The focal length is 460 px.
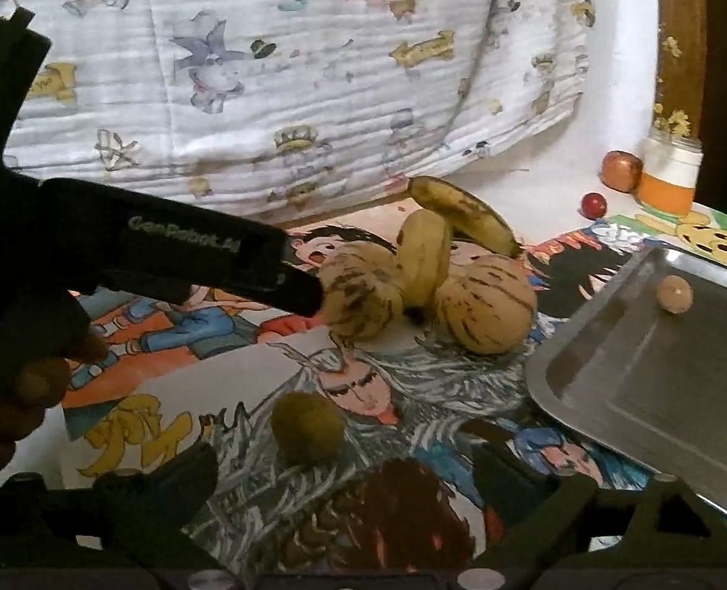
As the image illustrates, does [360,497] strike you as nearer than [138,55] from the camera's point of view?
Yes

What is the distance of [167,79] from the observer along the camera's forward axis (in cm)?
26.8

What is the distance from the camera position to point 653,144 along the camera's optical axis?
493mm

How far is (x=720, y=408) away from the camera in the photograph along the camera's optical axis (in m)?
0.20

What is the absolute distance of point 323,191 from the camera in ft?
1.22

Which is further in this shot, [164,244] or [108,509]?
[164,244]

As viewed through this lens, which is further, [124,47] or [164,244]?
[124,47]

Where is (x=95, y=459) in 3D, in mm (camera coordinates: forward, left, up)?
(166, 116, -69)

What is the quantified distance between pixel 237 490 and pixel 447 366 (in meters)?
0.12

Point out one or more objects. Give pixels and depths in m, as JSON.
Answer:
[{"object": "apple", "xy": [622, 172], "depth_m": 0.571}, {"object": "steel tray", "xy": [668, 419], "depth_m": 0.195}, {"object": "small tan fruit", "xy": [673, 294], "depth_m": 0.280}, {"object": "jar", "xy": [668, 172], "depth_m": 0.486}, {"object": "kiwi", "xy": [308, 428], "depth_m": 0.167}]

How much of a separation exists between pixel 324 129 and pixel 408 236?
0.11m

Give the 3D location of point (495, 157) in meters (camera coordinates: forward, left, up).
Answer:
(0.503, -0.153, 0.160)

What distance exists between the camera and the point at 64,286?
0.440ft

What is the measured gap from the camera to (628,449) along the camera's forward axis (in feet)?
0.55

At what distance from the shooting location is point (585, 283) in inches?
12.91

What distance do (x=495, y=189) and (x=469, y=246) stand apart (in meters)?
0.17

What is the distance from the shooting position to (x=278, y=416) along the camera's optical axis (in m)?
0.17

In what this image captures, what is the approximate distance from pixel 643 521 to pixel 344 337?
0.20 m
